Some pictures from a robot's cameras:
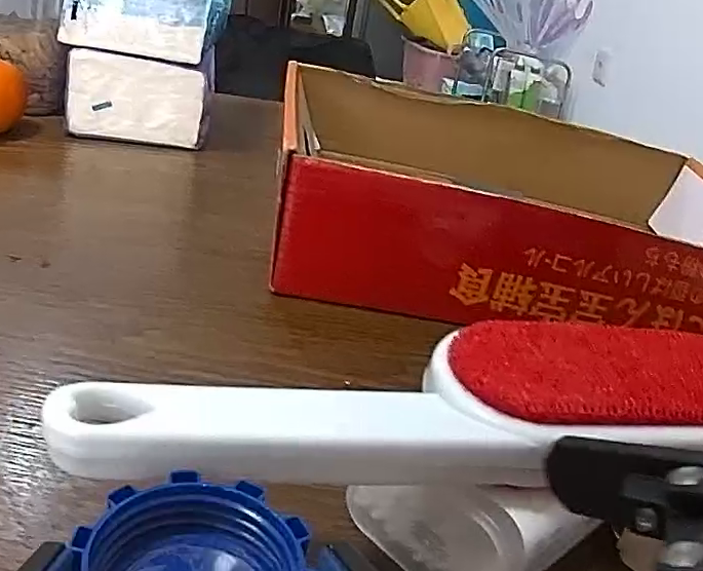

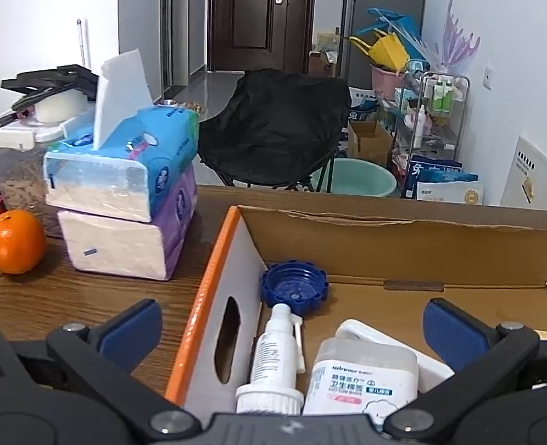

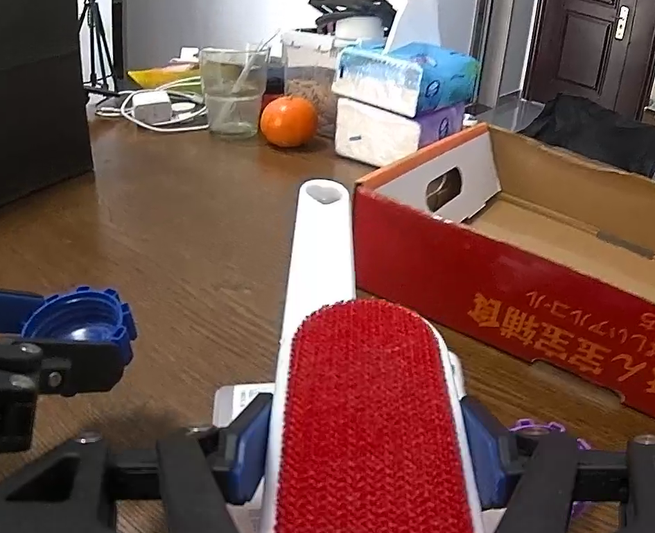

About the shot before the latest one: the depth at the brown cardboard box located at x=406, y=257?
approx. 0.345 m
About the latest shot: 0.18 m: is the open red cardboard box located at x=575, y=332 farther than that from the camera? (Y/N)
Y
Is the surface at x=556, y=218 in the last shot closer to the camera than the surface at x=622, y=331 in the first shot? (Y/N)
N
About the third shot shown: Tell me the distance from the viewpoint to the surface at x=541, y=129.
approx. 1.645 m
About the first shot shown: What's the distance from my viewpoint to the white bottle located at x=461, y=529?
approx. 0.210 m
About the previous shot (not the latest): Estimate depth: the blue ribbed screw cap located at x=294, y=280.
approx. 0.334 m
